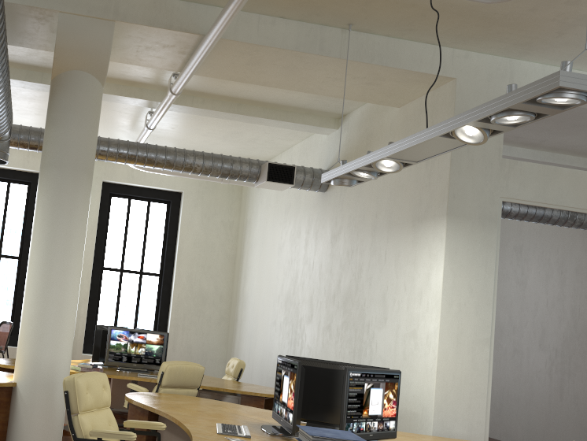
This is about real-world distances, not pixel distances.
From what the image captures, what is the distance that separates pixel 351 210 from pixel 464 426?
122 inches

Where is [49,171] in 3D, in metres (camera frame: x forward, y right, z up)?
(6.24, -2.25, 0.47)

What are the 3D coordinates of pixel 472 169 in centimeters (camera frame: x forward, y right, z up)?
(744, 169, 49)

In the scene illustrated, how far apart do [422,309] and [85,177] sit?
11.8ft

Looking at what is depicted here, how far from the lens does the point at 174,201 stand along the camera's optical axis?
44.4 ft

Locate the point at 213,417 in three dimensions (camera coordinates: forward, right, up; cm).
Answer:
(551, -62, -157)

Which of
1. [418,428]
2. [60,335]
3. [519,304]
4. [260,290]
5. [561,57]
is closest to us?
[60,335]

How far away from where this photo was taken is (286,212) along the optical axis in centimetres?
1143

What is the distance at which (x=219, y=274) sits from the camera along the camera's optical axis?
44.3ft

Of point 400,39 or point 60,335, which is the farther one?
point 400,39

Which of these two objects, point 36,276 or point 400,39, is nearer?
point 36,276

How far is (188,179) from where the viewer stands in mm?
13500

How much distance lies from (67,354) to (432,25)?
15.0ft

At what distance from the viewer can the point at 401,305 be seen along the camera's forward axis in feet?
25.6

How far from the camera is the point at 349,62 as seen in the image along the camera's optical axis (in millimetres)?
7160

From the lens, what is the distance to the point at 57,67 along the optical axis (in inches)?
249

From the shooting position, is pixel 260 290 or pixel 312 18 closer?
pixel 312 18

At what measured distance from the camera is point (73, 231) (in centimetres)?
623

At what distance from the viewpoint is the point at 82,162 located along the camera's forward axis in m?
6.33

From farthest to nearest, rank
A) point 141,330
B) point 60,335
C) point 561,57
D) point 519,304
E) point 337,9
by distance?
point 519,304 → point 141,330 → point 561,57 → point 337,9 → point 60,335

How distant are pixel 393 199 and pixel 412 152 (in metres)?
2.81

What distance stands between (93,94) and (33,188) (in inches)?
267

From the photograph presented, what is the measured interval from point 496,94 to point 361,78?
130 centimetres
